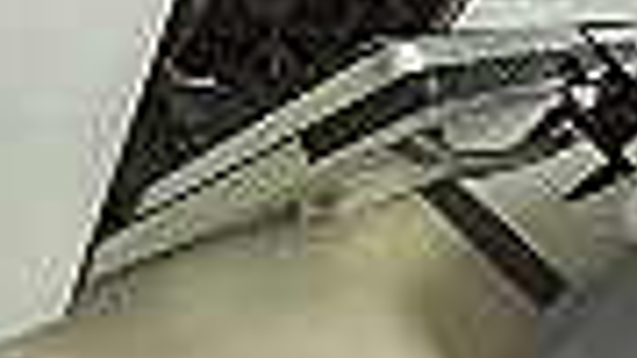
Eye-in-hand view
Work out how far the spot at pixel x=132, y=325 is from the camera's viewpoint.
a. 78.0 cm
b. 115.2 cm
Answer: b
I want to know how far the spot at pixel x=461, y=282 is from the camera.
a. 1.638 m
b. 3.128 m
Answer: a
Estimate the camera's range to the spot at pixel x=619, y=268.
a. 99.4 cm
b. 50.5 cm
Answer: a
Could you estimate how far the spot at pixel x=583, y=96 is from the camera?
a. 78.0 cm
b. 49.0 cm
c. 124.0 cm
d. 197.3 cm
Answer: a
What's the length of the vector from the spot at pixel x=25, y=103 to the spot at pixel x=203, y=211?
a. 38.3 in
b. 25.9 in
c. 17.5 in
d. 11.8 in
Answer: d
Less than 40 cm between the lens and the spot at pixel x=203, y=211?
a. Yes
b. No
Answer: b
